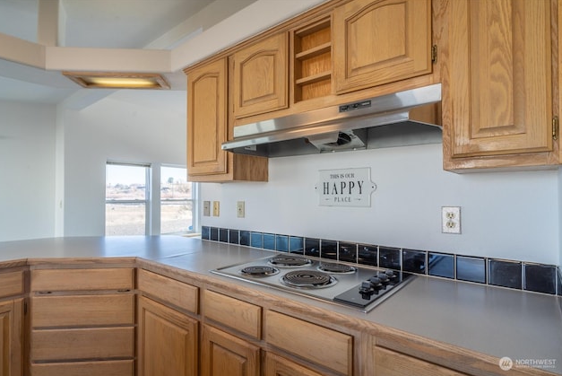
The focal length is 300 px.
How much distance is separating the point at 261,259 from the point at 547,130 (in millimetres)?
1298

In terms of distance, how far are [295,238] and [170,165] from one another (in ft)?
12.8

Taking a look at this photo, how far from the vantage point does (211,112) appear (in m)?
1.85

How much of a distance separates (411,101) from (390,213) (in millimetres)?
562

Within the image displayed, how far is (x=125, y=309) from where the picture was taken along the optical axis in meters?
1.66

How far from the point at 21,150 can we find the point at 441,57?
5.01m

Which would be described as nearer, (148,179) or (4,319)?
(4,319)

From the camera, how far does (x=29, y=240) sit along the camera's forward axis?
2173 millimetres

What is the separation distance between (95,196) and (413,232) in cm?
424

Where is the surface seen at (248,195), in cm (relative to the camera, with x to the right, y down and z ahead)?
(-22, 5, 205)

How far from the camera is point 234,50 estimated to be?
5.66 feet

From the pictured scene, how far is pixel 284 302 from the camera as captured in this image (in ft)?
3.39

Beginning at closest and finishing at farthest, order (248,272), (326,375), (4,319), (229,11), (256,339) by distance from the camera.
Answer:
(326,375) < (256,339) < (248,272) < (4,319) < (229,11)

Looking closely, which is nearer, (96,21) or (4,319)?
(4,319)

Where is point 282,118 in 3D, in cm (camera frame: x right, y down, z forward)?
(1, -33, 141)

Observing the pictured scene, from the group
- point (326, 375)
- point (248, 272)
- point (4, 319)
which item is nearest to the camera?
point (326, 375)

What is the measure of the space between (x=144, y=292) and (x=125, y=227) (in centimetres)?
335

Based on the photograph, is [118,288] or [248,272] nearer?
[248,272]

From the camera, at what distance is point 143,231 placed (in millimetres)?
4757

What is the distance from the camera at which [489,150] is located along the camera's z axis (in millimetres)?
946

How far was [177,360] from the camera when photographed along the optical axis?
4.68 feet

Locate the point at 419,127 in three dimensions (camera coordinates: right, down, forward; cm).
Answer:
(59, -26, 128)

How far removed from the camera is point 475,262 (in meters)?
1.20
